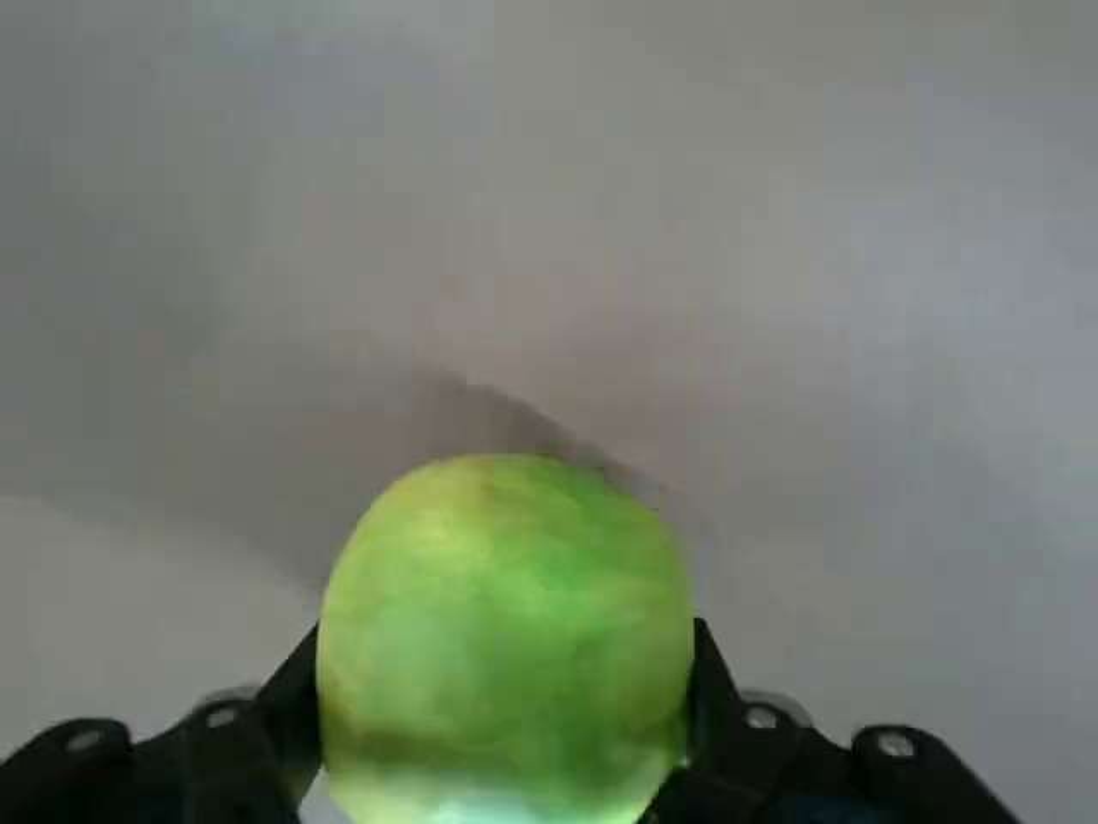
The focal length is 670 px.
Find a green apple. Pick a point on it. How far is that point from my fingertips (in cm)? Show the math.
Where the fingertips would meet: pixel (516, 637), depth ≈ 15.6 cm
Green apple: pixel (505, 653), depth ≈ 11.7 cm
Forward = object depth − fingertip depth = 11.7 − 15.6 = -3.9 cm
Right of the fingertips ≈ 0.0 cm
Down from the fingertips ≈ -1.0 cm
Straight-line distance = √(forward² + right² + down²) = √((-3.9)² + 0.0² + (-1.0)²) = 4.0 cm
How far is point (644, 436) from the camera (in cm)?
18.0
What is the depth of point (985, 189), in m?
0.157
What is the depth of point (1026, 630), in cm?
19.0
